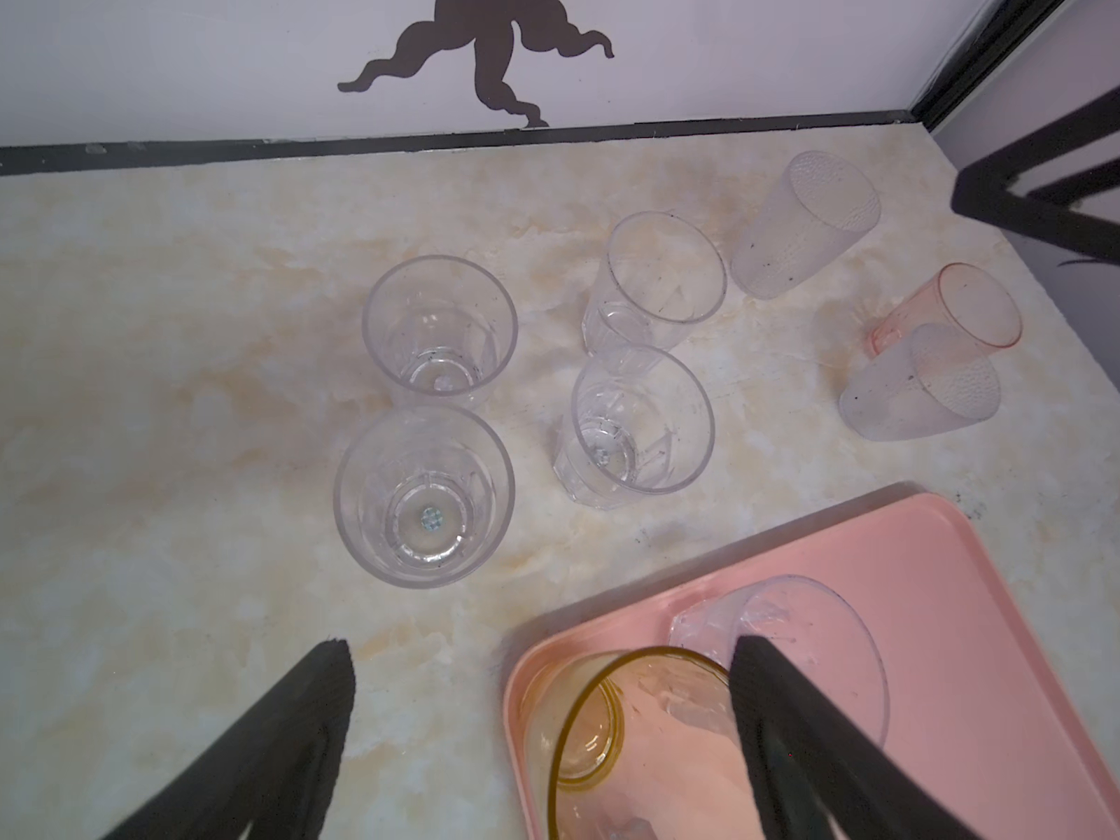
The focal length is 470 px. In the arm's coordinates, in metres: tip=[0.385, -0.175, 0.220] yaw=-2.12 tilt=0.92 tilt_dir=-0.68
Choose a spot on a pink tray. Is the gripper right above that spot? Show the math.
Pink tray: pixel (989, 739)
Going straight down, the gripper lands at: (474, 652)
Error right in the picture ~ 0.348 m
Error up in the picture ~ -0.055 m
Picture right, in the arm's axes = (cos(yaw), sin(yaw)) = (cos(-2.12), sin(-2.12)) = (-0.522, -0.853)
Picture up, in the arm's axes = (-sin(yaw), cos(yaw)) = (0.853, -0.522)
Move = error right * picture right + error up * picture up = 0.348 * (-0.522, -0.853) + (-0.055) * (0.853, -0.522) = (-0.229, -0.268) m
Target = tip + move = (0.385, -0.175) + (-0.229, -0.268) = (0.156, -0.443) m
Length of the move = sqrt((-0.229)**2 + (-0.268)**2) = 0.353 m
Lined up (within 0.02 m)? 0.353 >= 0.02, so no
